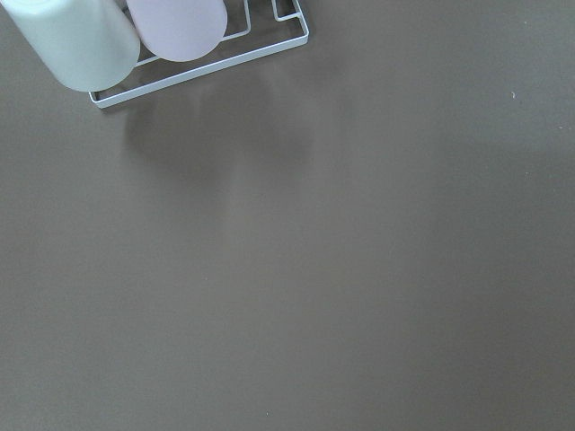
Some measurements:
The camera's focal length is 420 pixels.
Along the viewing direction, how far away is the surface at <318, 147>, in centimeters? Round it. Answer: 43 cm
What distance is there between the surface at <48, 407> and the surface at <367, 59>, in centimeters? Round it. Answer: 46 cm
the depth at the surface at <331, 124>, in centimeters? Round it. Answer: 43 cm
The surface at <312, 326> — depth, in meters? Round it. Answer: 0.40 m
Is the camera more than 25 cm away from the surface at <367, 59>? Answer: Yes
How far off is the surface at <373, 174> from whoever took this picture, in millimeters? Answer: 425 mm
